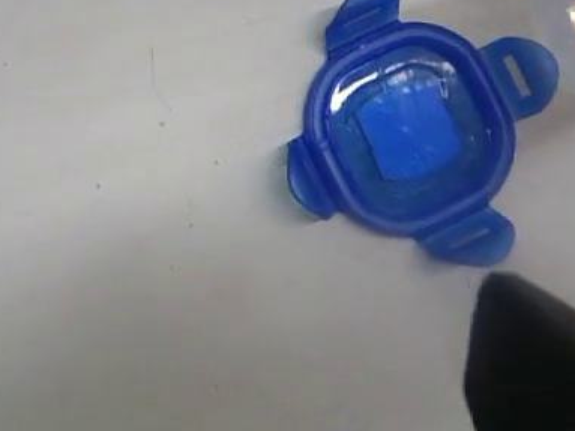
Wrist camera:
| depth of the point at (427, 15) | 31.3 centimeters. |
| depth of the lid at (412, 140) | 30.8 centimeters. |
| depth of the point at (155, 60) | 28.8 centimeters. |
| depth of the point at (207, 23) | 29.3 centimeters. |
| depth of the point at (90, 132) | 28.2 centimeters. |
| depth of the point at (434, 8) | 31.4 centimeters. |
